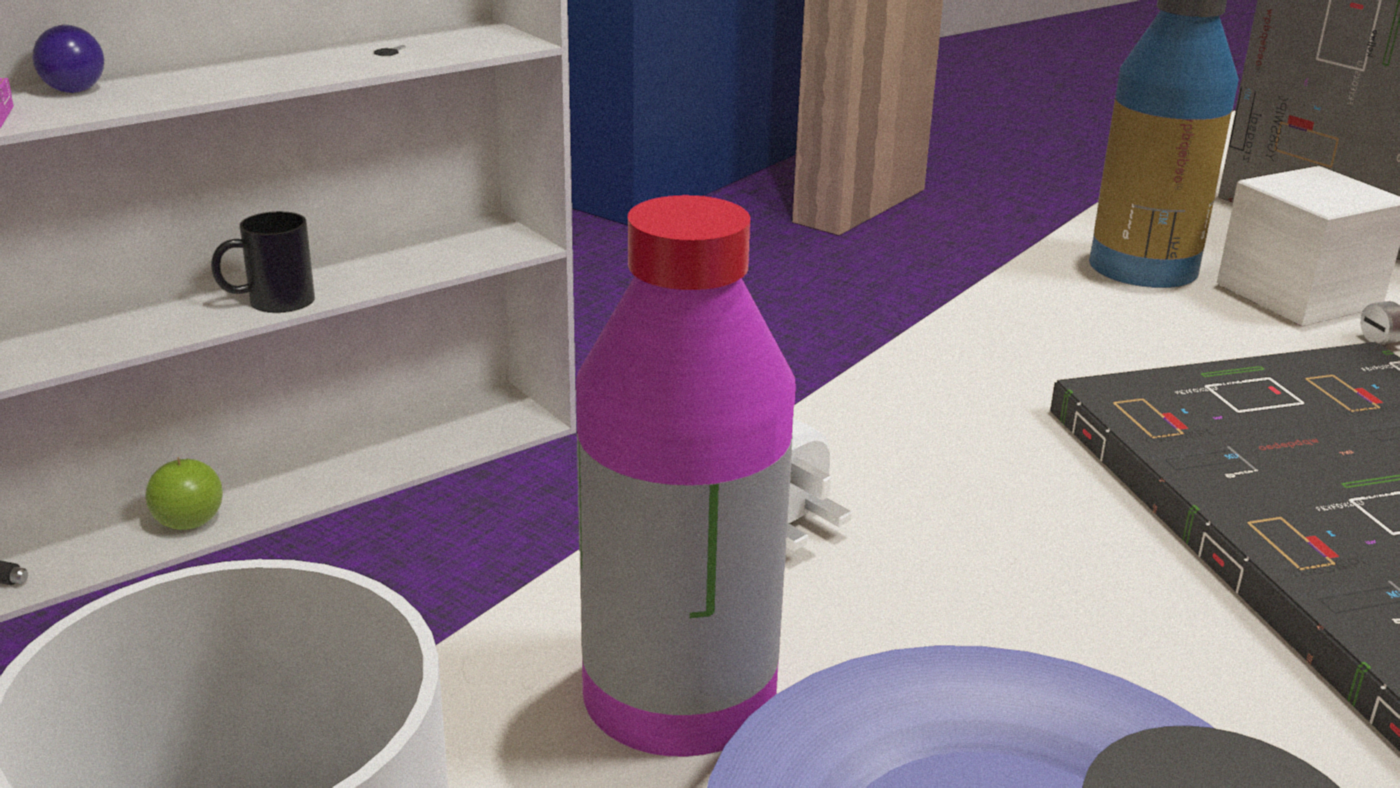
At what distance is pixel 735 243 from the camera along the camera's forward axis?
13.56 inches

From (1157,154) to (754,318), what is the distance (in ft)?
1.229

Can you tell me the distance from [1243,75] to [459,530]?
3.707 feet

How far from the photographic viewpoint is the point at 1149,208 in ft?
2.215

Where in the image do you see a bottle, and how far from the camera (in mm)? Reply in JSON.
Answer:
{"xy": [683, 489], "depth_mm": 355}

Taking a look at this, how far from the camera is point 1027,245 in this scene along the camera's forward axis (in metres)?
2.519

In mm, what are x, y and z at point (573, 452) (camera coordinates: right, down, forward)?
(-164, 76, 1851)

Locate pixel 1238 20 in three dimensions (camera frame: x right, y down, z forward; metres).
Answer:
(1.531, -1.062, 4.066)

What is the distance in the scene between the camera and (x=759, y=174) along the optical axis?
2.818 metres

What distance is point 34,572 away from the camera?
1579 mm

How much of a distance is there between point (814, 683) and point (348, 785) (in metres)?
0.166

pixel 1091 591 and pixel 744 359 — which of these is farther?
pixel 1091 591

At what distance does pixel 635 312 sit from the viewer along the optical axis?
353 mm

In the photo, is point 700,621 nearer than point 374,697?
No

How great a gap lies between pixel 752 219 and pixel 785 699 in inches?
88.26

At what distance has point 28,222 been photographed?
60.09 inches

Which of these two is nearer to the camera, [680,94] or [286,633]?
[286,633]

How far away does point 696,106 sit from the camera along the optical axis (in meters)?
2.592
